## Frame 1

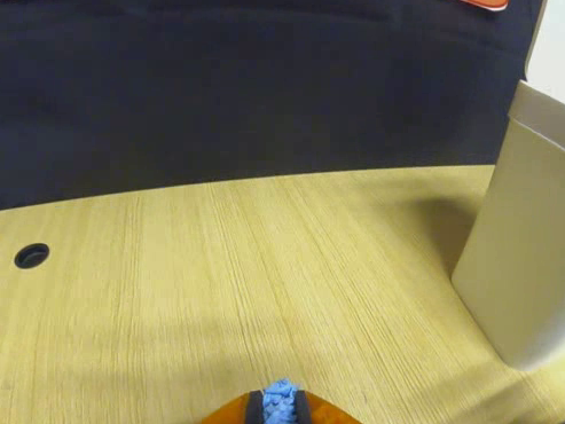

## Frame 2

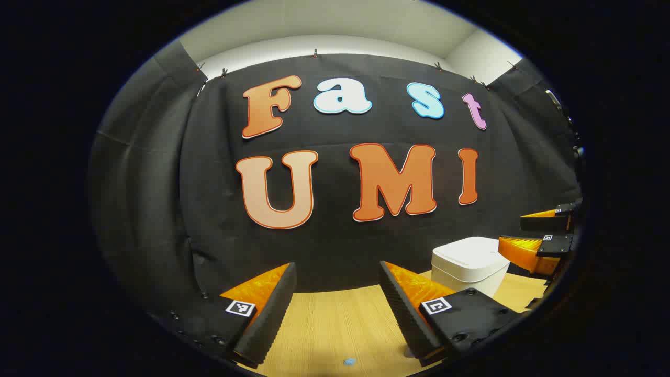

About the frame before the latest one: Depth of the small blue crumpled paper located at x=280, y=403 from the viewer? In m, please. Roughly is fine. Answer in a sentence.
Its depth is about 0.12 meters.
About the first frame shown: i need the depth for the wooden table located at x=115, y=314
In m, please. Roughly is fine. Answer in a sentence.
It's 0.36 meters away.
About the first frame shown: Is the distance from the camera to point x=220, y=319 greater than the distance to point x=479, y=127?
No.
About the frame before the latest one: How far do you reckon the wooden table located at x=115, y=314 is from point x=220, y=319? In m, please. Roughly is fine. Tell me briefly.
~0.12 meters
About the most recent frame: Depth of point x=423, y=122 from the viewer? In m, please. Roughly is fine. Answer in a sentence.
I'd say 0.56 meters.
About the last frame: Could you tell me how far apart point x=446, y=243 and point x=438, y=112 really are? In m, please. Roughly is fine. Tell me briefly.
roughly 0.64 meters
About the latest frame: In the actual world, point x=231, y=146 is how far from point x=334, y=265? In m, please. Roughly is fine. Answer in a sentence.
It comes to 0.65 meters.
